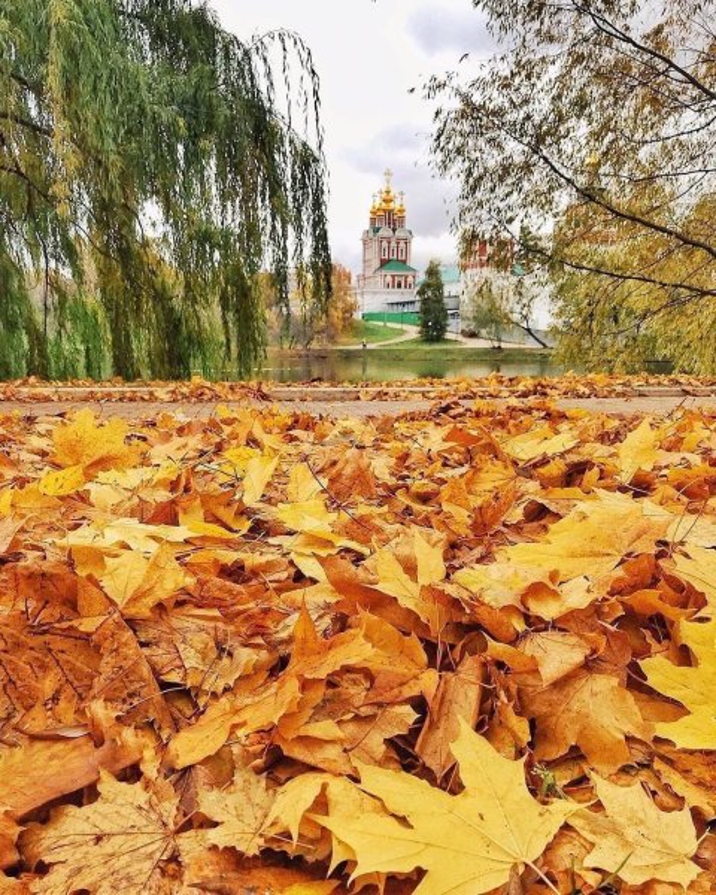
Prompt: Camera-to-yellow maple leaf @ (x=452, y=824) range in centimetres?
Response: 58.8 cm

Prompt: Where along the depth axis is the brown dry leaf @ (x=108, y=842), counting from the camera in centimetres?
Response: 58.9 cm

